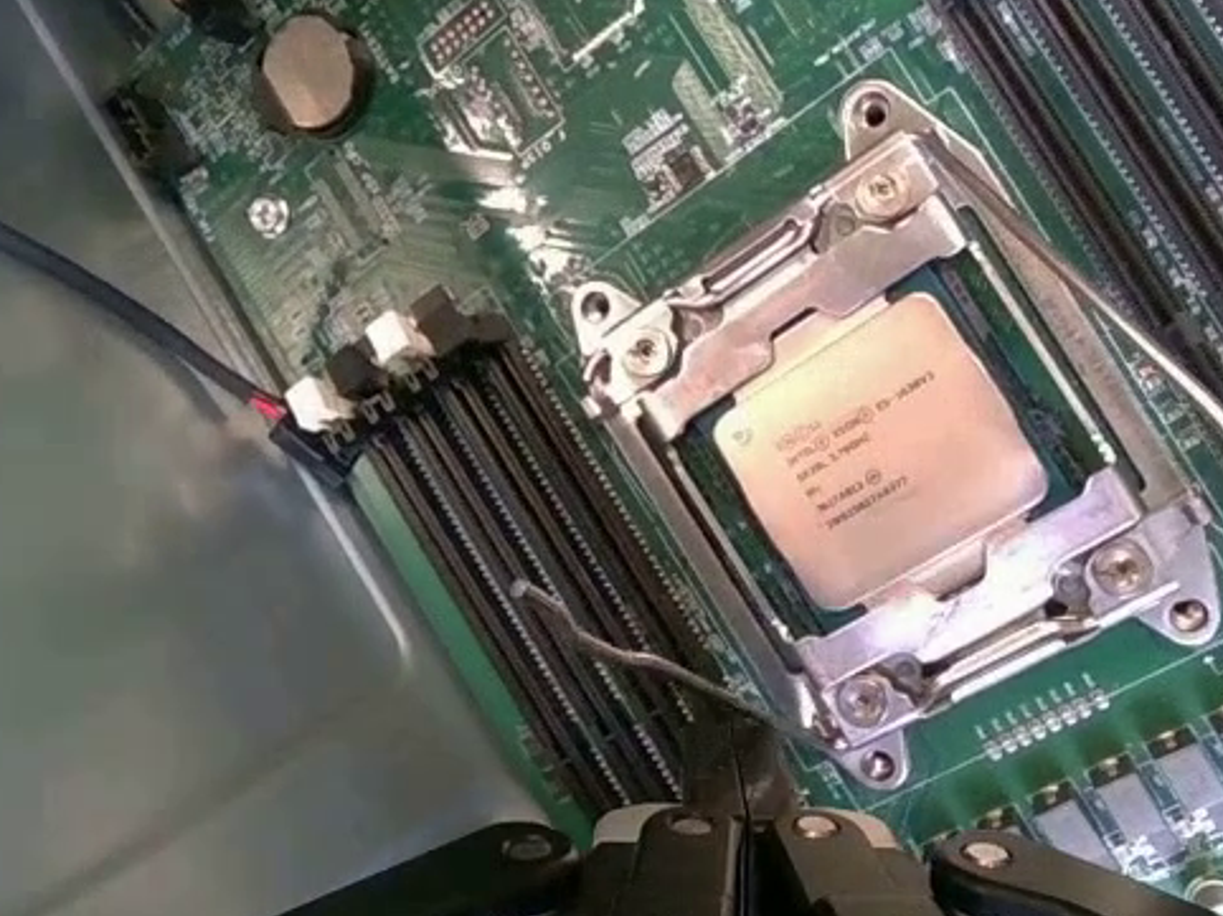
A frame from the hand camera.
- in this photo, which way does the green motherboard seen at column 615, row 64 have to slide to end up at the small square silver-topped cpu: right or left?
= right
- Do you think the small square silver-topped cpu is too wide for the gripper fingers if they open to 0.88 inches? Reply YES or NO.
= YES
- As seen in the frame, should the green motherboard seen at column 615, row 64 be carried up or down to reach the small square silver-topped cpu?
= down
